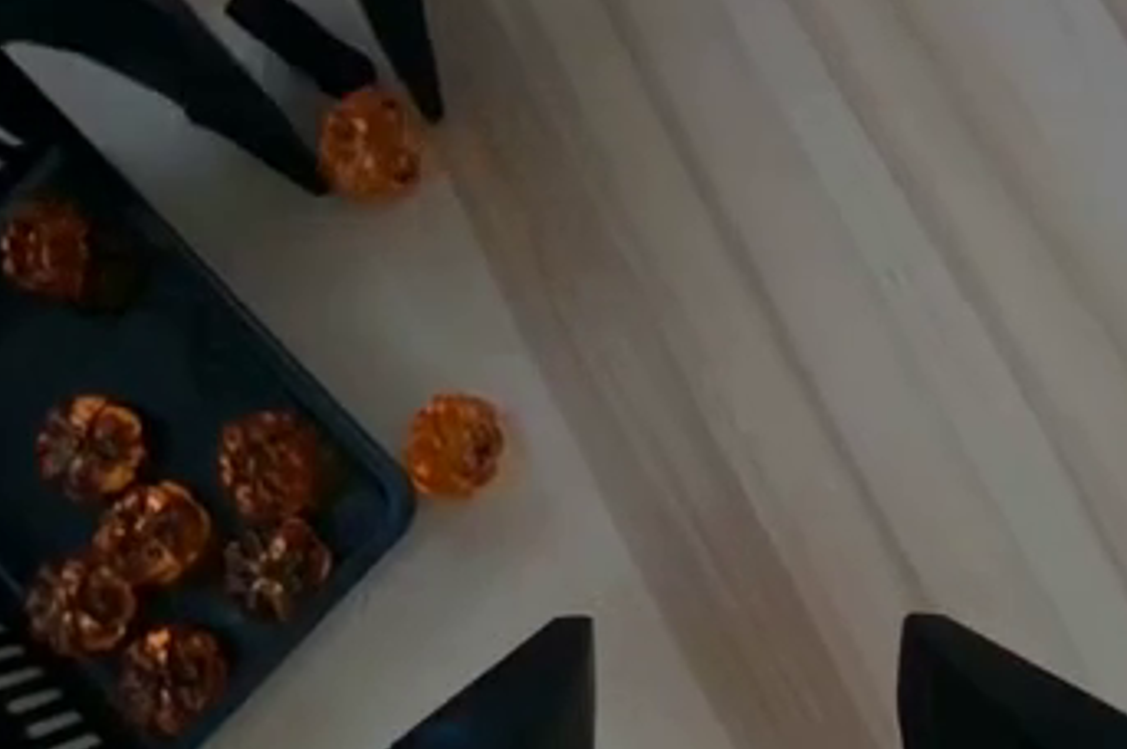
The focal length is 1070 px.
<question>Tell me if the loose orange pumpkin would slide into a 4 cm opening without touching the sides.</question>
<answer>yes</answer>
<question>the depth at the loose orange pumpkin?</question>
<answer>24.0 cm</answer>
